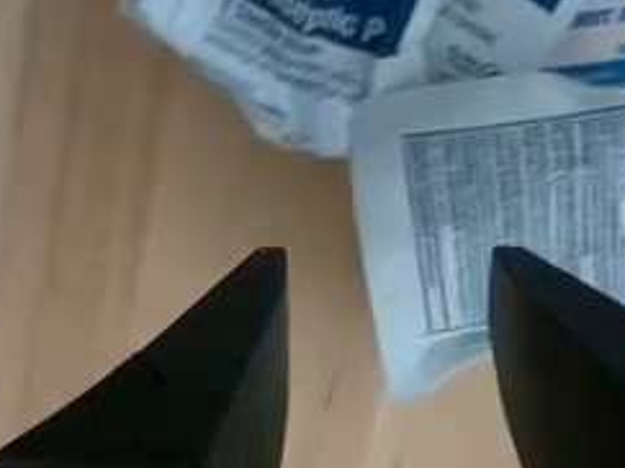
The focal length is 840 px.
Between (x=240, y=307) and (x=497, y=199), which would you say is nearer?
(x=240, y=307)

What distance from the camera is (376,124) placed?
122 mm

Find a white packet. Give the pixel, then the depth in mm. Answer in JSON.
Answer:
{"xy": [523, 217], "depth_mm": 125}

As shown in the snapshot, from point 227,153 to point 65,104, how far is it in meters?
0.027

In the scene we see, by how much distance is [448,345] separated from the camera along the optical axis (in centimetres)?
13.4

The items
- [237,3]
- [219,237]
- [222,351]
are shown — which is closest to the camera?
[222,351]

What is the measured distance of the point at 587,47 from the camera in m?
0.119

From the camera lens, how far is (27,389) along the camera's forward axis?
0.488ft

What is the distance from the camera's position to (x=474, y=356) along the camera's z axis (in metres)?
0.135

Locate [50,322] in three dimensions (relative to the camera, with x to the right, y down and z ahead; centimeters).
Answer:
(-4.4, 1.5, 14.5)

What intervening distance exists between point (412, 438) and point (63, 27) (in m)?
0.091

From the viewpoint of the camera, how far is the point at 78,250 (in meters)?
0.142

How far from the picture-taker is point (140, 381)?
7.2 cm

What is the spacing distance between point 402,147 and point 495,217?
1.7 centimetres

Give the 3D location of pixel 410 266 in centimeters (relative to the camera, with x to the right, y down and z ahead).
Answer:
(1.5, 0.5, 12.8)

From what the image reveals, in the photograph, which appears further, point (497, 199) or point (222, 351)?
point (497, 199)

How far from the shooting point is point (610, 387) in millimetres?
76
